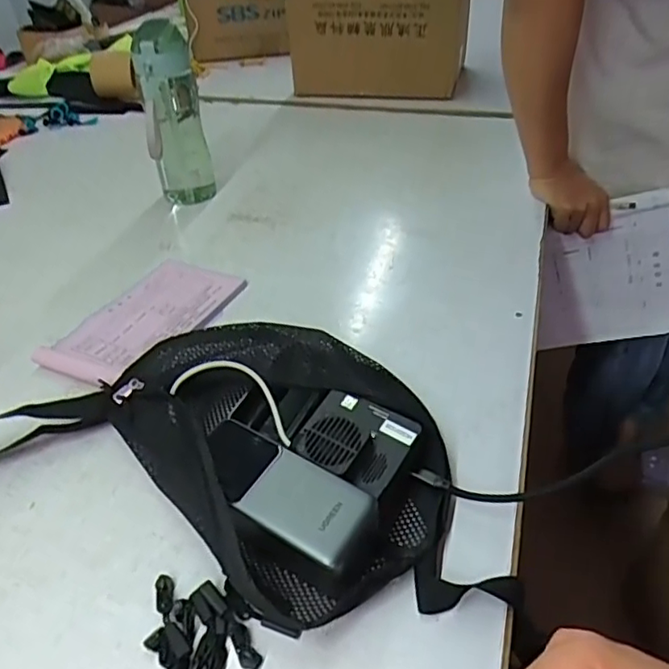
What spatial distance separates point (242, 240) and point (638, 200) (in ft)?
1.691

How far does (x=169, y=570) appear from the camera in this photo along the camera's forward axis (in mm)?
384

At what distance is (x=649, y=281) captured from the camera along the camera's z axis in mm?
819

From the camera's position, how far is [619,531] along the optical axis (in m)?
1.065

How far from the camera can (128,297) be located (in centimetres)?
60.6

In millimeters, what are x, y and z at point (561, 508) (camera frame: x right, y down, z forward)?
(416, 319, 1081)

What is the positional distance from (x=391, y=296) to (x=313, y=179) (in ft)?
1.676

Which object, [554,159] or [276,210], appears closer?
[276,210]

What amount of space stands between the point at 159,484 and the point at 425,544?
0.190 m

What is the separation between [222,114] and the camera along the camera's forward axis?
103.2 cm

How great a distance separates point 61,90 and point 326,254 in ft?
2.397

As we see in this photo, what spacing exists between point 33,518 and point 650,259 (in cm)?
78.5

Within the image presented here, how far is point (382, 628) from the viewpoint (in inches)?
13.88

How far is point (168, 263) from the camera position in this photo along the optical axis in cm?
64.2

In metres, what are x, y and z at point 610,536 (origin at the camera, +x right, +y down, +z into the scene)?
(0.497, 0.364, 1.061)

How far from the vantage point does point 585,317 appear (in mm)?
872

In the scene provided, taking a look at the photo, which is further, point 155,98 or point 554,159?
point 554,159

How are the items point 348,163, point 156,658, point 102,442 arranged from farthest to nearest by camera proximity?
1. point 348,163
2. point 102,442
3. point 156,658

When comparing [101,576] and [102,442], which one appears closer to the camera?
[101,576]

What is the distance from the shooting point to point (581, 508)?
1083 mm

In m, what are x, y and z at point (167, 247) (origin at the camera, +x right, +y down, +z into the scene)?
(-0.196, -0.102, 0.689)

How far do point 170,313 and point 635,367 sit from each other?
0.791 m

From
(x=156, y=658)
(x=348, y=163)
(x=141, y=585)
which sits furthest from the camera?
(x=348, y=163)
